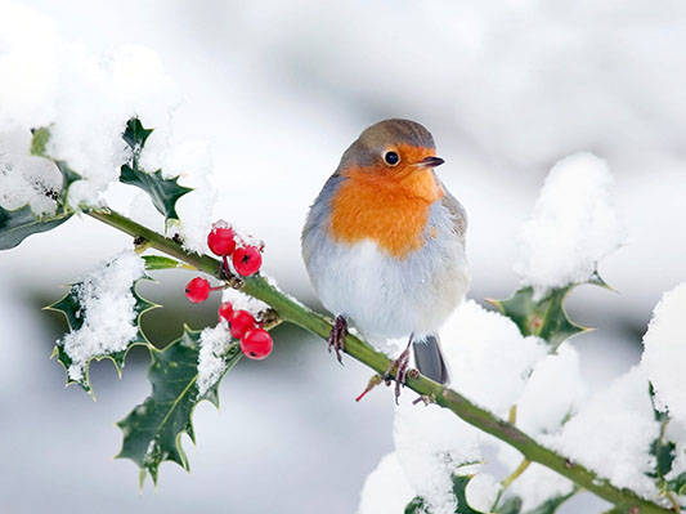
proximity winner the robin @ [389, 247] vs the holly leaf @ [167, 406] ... The holly leaf.
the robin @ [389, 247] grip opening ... 6.8 cm.
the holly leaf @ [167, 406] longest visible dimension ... 5.3 cm.
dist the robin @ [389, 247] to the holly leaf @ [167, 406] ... 16.2 cm.
